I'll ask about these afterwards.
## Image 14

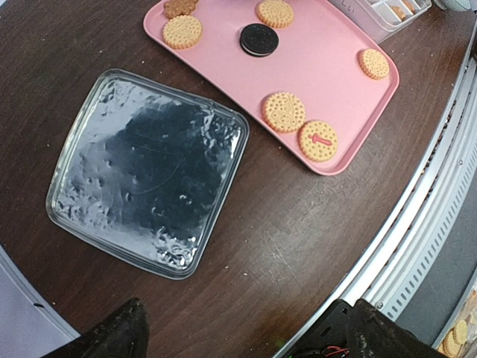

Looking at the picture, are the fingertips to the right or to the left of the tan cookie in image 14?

left

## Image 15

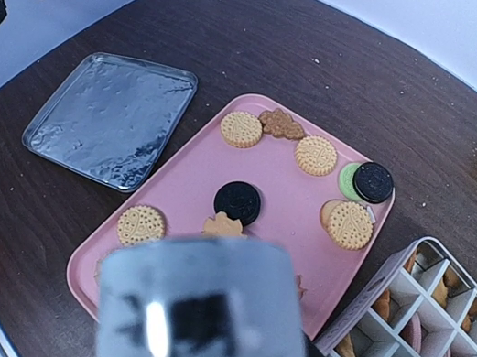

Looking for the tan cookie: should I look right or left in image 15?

right

